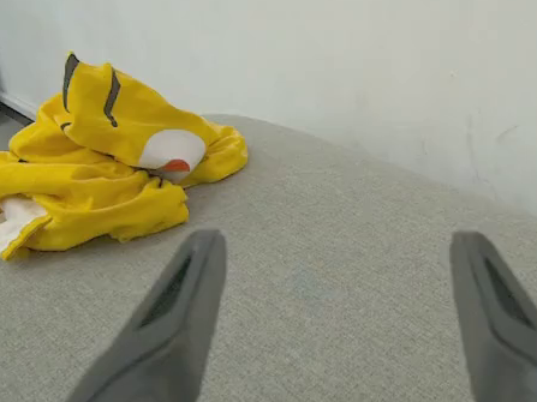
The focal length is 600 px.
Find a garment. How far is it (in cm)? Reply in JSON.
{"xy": [95, 169], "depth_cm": 37.1}
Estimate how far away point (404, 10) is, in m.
0.570
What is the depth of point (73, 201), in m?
0.360
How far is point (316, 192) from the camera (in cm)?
44.1
